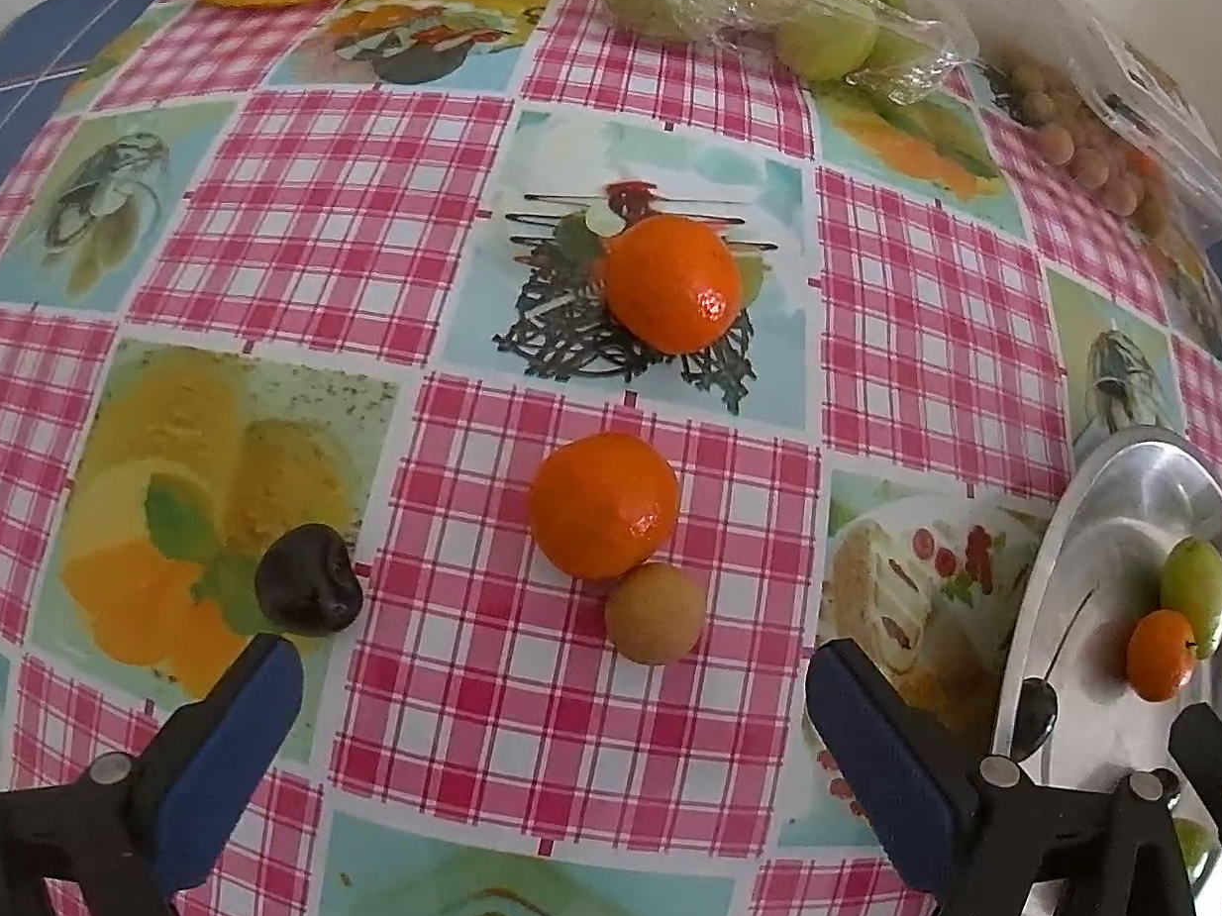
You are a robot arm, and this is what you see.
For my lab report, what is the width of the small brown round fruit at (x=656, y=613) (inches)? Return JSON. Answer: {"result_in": 1.0}
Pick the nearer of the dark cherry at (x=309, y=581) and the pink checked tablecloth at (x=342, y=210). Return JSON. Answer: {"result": "dark cherry"}
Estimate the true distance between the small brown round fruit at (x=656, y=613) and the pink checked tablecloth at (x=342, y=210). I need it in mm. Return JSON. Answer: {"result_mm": 170}
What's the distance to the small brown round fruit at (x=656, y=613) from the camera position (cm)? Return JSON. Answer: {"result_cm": 13.8}
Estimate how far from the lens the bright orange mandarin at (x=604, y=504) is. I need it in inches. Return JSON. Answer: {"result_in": 5.3}
